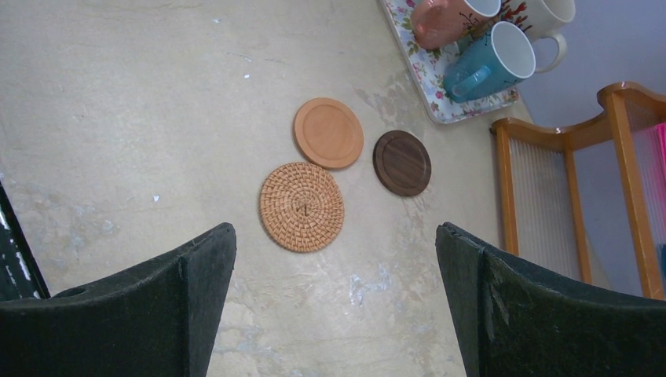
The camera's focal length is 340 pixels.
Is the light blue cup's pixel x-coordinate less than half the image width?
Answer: no
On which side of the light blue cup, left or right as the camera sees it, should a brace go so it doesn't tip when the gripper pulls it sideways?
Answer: left
